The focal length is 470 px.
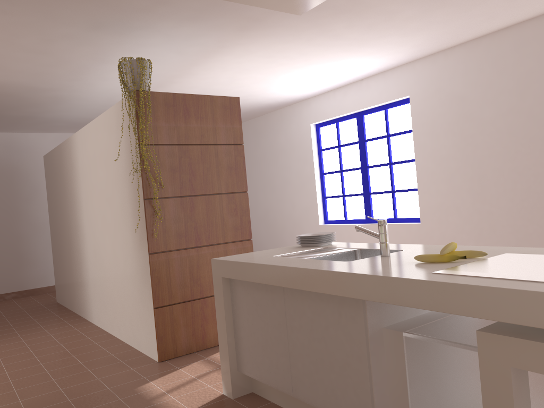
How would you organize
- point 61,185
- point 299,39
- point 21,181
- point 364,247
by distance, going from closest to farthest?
point 364,247 → point 299,39 → point 61,185 → point 21,181

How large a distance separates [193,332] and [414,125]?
10.8ft

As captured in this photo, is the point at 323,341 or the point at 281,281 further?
the point at 281,281

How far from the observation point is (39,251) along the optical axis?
729cm

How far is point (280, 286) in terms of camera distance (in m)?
2.29

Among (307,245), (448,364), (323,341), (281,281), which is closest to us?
(448,364)

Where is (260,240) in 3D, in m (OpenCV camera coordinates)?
(-0.19, 0.62, 7.92)

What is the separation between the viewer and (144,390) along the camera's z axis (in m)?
2.93

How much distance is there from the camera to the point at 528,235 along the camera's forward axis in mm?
4312

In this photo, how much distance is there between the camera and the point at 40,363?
12.1 ft

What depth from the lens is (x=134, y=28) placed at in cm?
357

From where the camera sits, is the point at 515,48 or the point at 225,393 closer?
the point at 225,393

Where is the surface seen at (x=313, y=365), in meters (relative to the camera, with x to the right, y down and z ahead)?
(0.19, 0.73, 2.13)

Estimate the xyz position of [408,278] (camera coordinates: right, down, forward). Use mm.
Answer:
(465, 254, 1601)

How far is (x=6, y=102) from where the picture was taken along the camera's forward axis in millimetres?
5359

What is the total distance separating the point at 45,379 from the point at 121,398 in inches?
33.0

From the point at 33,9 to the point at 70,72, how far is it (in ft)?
4.73

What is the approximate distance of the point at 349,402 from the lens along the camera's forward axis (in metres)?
1.96

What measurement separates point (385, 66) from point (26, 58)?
3624 millimetres

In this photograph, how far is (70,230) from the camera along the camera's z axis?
5428 mm

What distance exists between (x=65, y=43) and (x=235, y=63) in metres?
1.59

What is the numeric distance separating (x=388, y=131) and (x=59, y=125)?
472 cm

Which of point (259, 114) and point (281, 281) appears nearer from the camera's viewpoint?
point (281, 281)
